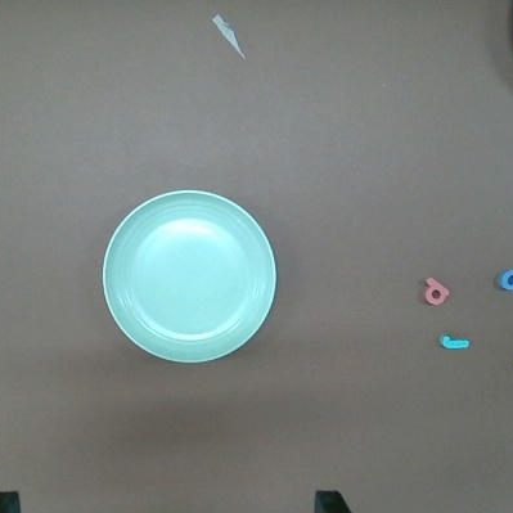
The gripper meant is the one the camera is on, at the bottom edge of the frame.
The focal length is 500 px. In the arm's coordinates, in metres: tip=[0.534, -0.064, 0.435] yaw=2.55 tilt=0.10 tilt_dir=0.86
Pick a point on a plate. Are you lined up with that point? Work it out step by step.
Plate: at (189, 270)
Spot straight below the gripper: (196, 298)
Error right in the image ≈ -0.007 m
Error up in the image ≈ 0.032 m
Image right, in the arm's axes = (cos(yaw), sin(yaw)) = (cos(2.55), sin(2.55)) = (-0.830, 0.558)
Image up, in the arm's axes = (-sin(yaw), cos(yaw)) = (-0.558, -0.830)
Move = error right * image right + error up * image up = -0.007 * (-0.830, 0.558) + 0.032 * (-0.558, -0.830) = (-0.012, -0.030) m
Goal = tip + move = (0.534, -0.064) + (-0.012, -0.030) = (0.522, -0.094) m
Length of the move = sqrt((-0.012)^2 + (-0.030)^2) = 0.032 m
Lined up (within 0.02 m)? 0.032 >= 0.02, so no
